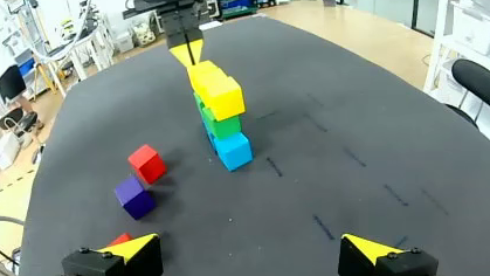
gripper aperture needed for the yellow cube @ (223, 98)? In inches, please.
I'd put it at 1.5 in.

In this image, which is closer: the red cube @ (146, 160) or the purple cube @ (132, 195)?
Going with the purple cube.

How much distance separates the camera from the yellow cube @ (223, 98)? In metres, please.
The depth is 0.231 m.

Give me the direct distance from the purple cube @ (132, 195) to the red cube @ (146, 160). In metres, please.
Approximately 0.050 m.

